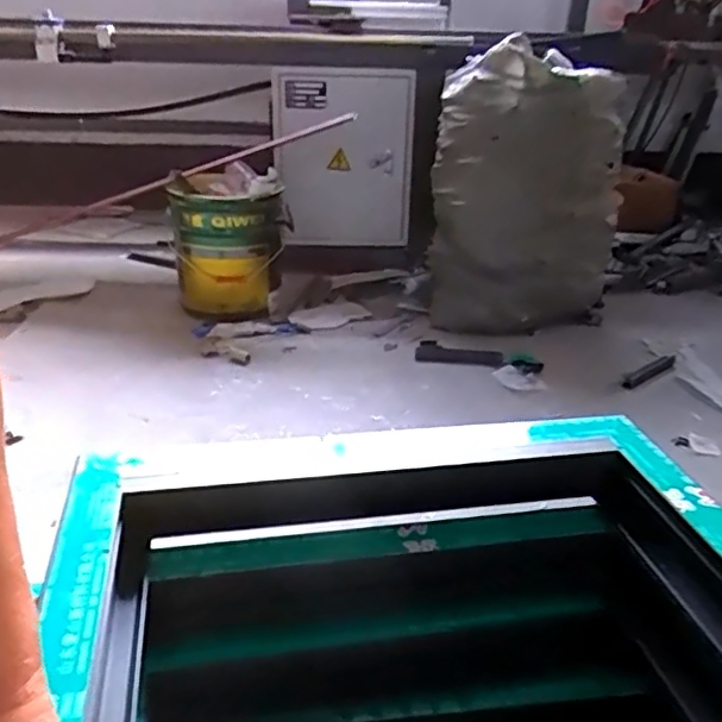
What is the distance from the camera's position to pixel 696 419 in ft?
4.773

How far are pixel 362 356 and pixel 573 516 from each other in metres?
0.989

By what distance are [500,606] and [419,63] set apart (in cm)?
171.5

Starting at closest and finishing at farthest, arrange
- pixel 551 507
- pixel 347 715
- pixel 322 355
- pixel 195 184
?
pixel 347 715 → pixel 551 507 → pixel 322 355 → pixel 195 184

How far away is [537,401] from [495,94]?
70.2 centimetres

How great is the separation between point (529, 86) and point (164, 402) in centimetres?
107.8

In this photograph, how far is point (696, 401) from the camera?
1536 mm

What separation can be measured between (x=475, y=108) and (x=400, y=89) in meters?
0.474

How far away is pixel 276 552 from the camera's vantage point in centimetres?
68.0

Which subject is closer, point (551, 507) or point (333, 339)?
point (551, 507)

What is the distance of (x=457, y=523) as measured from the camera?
70.3cm

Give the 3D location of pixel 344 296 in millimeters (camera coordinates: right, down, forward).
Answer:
(-50, -194, 2140)

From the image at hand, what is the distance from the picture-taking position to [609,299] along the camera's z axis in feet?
7.094

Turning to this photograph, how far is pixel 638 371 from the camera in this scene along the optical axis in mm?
1648

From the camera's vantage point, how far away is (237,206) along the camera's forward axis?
1.771 metres

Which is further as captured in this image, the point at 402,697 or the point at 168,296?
the point at 168,296

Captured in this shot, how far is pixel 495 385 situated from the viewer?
1.553 m

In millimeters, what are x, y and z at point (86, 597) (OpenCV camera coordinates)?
(-200, 172, 514)

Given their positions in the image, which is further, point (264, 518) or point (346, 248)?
point (346, 248)

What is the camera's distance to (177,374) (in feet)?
5.232

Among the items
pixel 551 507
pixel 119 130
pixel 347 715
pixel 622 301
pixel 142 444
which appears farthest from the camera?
pixel 119 130

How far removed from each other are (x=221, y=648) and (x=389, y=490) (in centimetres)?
21.3

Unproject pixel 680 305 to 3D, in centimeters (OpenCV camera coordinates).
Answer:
(91.8, -16.0, 203.5)
